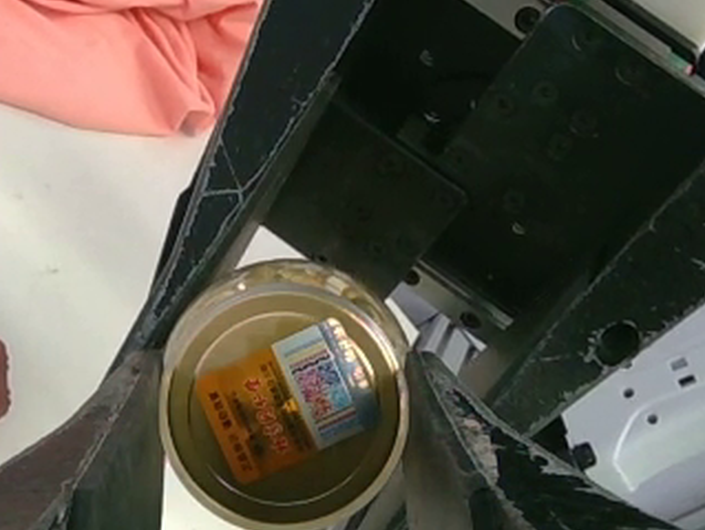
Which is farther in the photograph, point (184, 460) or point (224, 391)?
point (224, 391)

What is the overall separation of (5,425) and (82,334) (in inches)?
3.12

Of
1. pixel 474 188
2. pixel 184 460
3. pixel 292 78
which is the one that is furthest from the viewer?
pixel 474 188

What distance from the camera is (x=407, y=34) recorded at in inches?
6.95

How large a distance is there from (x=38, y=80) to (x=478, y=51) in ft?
1.381

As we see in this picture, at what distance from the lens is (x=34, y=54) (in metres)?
0.532

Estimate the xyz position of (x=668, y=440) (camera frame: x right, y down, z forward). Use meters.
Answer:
(0.160, 0.090, 0.449)

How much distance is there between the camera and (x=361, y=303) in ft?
0.469

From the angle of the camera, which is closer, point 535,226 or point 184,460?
point 184,460

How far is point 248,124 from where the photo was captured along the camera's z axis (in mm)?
170

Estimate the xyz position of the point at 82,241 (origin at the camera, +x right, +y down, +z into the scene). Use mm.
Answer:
(-158, -14, 496)

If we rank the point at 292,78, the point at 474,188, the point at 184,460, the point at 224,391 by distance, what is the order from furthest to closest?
the point at 474,188 → the point at 292,78 → the point at 224,391 → the point at 184,460

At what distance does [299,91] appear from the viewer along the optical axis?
16.7cm

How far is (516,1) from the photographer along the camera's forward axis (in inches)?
6.61

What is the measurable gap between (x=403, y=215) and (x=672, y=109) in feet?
0.200

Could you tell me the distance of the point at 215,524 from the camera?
0.078 meters

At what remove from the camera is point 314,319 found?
0.138m

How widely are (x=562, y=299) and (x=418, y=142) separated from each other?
0.045 meters

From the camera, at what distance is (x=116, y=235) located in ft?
1.712

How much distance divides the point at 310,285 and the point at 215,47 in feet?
1.822

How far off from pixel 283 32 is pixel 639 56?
0.218 ft

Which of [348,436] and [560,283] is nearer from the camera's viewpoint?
[348,436]

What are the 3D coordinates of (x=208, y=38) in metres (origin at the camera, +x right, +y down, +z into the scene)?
(-0.111, -0.175, 0.659)
